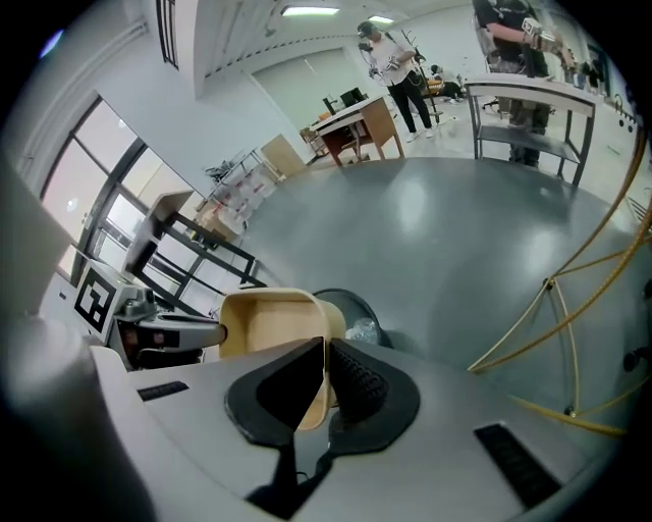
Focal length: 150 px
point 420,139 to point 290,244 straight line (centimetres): 237
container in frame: Yes
